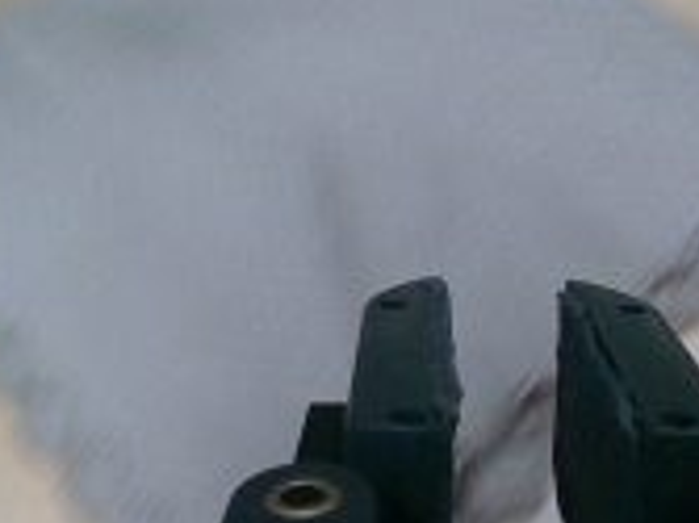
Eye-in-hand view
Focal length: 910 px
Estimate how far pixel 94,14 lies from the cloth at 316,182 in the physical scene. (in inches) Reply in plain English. The direct distance between the cloth at 316,182 and pixel 94,14 works out to 2.6 inches.
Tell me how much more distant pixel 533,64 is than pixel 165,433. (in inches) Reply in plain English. The camera's distance to pixel 533,64 is greater than its distance to pixel 165,433 by 1.3 inches.
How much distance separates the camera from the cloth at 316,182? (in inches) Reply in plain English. From the viewpoint of this photo, the cloth at 316,182 is 6.4 inches away.
